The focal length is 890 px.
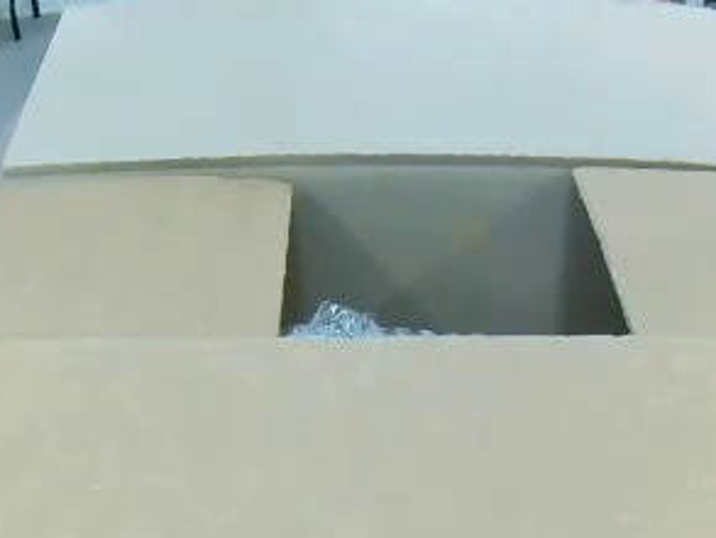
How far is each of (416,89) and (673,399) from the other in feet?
0.636

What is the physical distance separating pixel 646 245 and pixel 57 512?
0.208 metres

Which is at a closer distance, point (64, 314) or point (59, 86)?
point (64, 314)

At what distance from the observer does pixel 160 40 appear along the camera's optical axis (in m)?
0.390

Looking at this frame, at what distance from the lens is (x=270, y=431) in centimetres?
19.8

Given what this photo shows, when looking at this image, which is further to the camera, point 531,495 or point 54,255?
point 54,255

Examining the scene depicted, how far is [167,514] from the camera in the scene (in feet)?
0.588

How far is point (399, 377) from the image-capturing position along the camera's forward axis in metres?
0.212

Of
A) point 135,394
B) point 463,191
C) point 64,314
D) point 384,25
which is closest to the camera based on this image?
point 135,394

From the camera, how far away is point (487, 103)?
0.354 m

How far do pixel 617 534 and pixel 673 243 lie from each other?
0.490ft

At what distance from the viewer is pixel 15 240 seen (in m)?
0.296

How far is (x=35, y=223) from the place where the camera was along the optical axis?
307 millimetres

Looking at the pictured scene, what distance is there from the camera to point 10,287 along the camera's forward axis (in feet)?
0.888

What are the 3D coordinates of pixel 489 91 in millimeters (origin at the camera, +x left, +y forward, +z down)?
(-55, 360, -74)

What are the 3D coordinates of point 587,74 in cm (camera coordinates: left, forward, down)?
(-9.9, 36.9, -8.5)

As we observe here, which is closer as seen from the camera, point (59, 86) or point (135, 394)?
point (135, 394)

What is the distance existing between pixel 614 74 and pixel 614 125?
3.6cm

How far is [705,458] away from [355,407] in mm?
83

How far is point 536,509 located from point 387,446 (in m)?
0.038

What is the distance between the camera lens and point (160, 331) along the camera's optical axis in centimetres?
25.2

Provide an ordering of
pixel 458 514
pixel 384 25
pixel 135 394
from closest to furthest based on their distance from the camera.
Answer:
1. pixel 458 514
2. pixel 135 394
3. pixel 384 25

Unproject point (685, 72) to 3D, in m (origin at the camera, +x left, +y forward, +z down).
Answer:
(-0.146, 0.372, -0.090)
